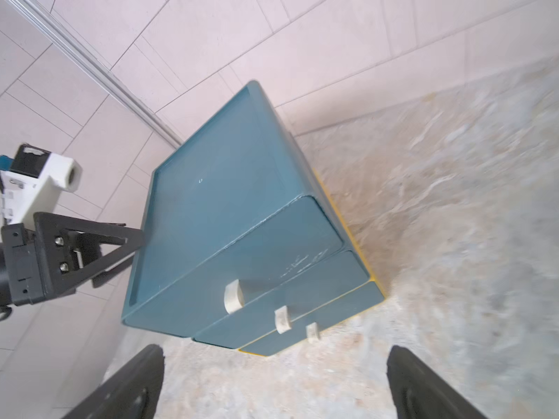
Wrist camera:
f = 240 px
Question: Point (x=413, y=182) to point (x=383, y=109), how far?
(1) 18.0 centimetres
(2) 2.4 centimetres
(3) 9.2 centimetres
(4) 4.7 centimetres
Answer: 1

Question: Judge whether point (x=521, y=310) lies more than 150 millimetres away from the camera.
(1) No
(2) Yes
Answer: 2

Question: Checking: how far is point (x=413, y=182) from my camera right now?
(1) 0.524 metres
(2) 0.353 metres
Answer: 2

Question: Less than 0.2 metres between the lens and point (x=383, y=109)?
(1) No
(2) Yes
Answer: 1

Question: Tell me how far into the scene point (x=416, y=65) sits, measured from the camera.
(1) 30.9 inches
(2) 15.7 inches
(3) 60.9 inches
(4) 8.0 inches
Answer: 2

